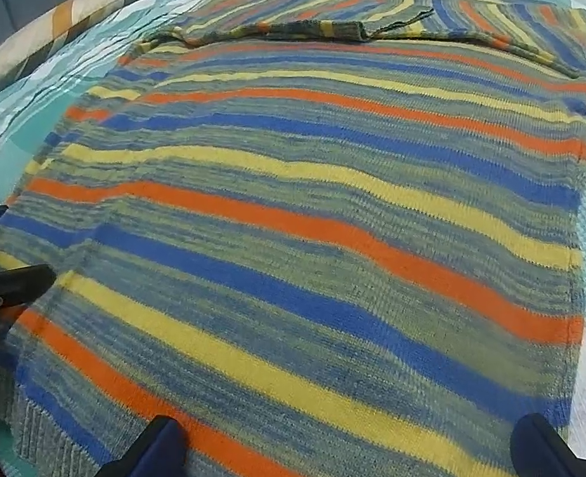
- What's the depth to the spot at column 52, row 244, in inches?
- 6.7 in
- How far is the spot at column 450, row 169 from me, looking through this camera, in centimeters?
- 14.2 cm
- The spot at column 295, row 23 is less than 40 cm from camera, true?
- yes
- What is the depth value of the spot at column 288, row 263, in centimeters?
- 12.5 cm
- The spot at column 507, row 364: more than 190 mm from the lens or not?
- no
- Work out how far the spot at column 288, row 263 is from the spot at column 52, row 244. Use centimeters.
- 12.7 cm
